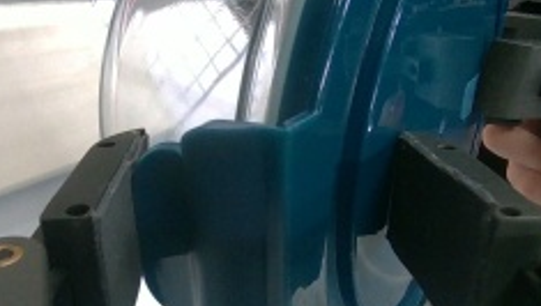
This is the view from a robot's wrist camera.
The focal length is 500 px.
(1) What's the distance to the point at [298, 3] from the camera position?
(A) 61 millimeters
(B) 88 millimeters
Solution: (B) 88 millimeters
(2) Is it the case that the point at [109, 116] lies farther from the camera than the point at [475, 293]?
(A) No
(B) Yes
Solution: (B) Yes
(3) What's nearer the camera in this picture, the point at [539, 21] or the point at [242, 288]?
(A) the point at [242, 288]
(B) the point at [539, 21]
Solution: (A) the point at [242, 288]
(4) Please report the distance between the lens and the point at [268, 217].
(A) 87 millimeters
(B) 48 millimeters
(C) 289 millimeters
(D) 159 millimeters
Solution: (A) 87 millimeters
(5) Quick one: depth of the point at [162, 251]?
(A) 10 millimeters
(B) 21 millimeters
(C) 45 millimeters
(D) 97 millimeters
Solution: (D) 97 millimeters
